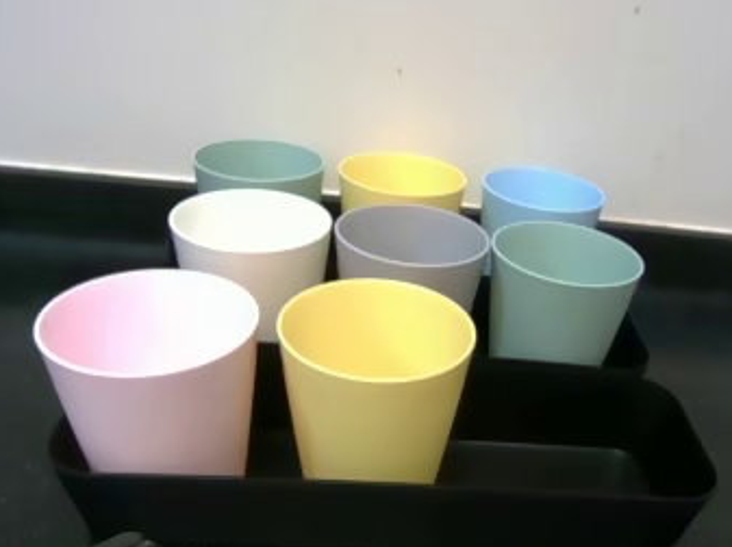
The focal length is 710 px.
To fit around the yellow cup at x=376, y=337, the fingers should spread seven centimetres.
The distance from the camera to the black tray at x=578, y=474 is thirty-six centimetres.
